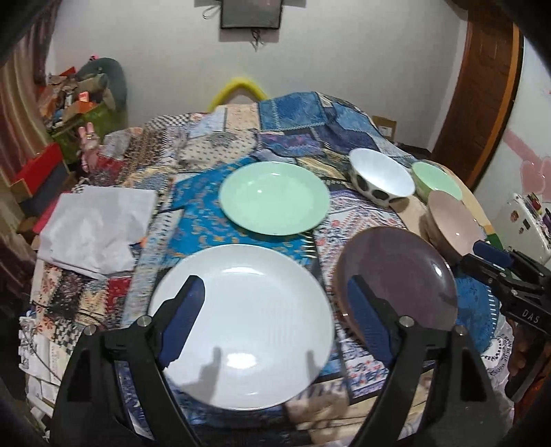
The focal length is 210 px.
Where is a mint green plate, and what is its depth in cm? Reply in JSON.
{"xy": [273, 197], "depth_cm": 36.0}
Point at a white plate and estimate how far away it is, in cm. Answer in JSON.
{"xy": [241, 326], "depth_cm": 20.5}
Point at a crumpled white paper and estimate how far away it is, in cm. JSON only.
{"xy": [96, 227], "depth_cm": 44.2}
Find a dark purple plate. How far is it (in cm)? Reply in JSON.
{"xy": [399, 272], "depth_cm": 25.1}
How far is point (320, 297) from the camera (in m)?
0.23
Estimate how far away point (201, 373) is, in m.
0.16
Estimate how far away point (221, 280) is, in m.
0.24
